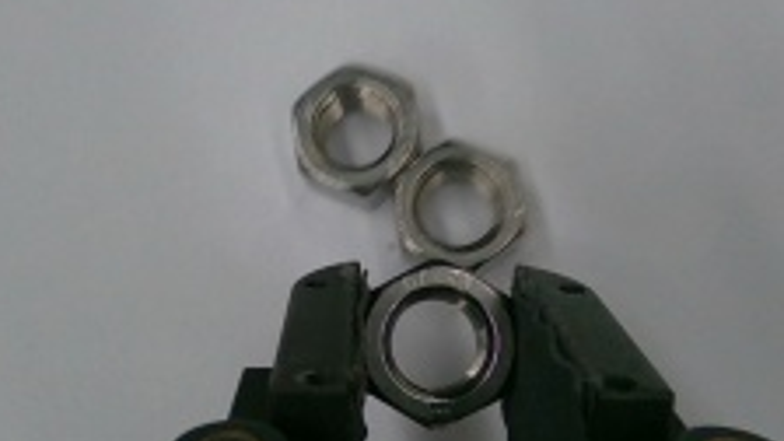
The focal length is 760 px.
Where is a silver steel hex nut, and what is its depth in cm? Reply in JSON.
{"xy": [358, 89], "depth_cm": 13.4}
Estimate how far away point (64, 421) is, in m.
0.136
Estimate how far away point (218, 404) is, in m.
0.134
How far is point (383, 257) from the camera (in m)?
0.135
